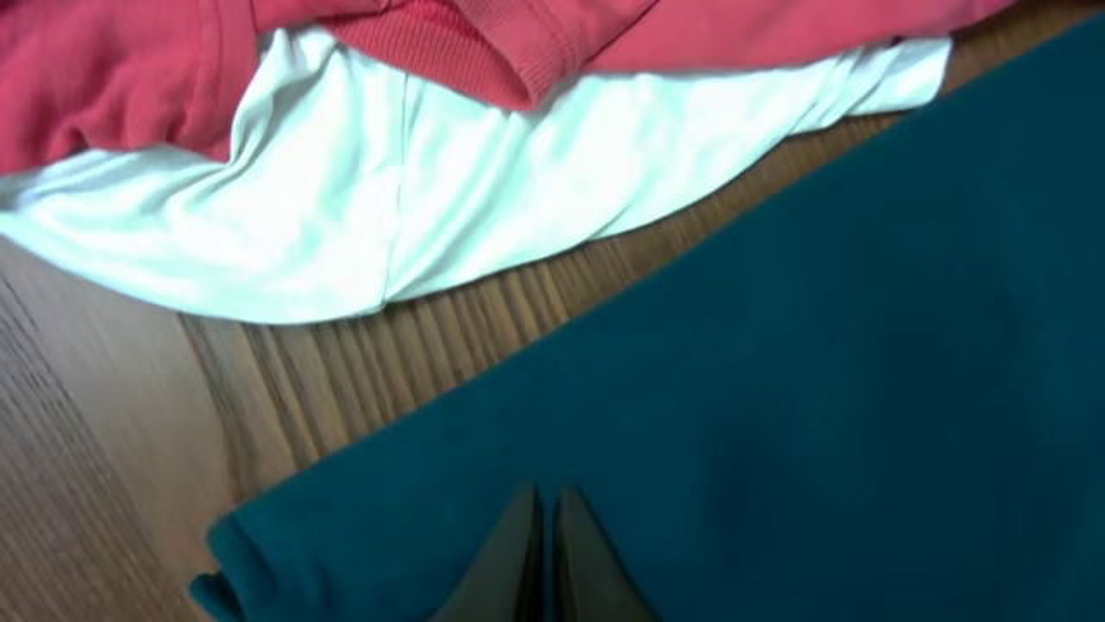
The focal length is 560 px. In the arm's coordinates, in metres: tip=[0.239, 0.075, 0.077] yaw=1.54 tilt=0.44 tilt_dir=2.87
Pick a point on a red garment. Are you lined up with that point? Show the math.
Red garment: pixel (125, 69)
Going straight down, the gripper lands at: (519, 408)
Error right in the picture: about -0.111 m
Error up in the picture: about 0.098 m
Picture right, in the arm's axes = (cos(yaw), sin(yaw)) = (cos(1.54), sin(1.54)) = (0.031, 1.000)
Picture up, in the arm's axes = (-sin(yaw), cos(yaw)) = (-1.000, 0.031)
Move = error right * picture right + error up * picture up = -0.111 * (0.031, 1.000) + 0.098 * (-1.000, 0.031) = (-0.101, -0.108) m
New position = tip + move = (0.239, 0.075) + (-0.101, -0.108) = (0.138, -0.033) m
Distance to move = sqrt((-0.101)^2 + (-0.108)^2) = 0.148 m
Lined up (within 0.02 m)? 0.148 >= 0.02, so no
